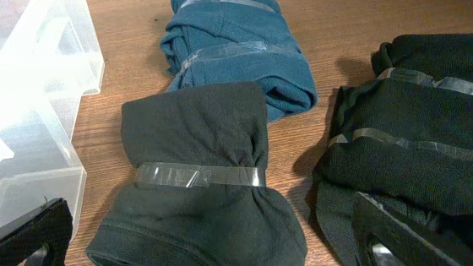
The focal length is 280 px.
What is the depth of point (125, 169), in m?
0.250
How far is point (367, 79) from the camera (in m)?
0.303
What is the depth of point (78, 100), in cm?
29.5
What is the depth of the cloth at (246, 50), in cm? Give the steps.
Physical size ~ 14.3 cm
Opposite edges: (167, 32), (308, 65)
Size in the image = sqrt((308 - 167)**2 + (65 - 32)**2) = 145 px
Distance = focal length * physical size / size in the image = 280 * 14.3 / 145 = 27.6 cm
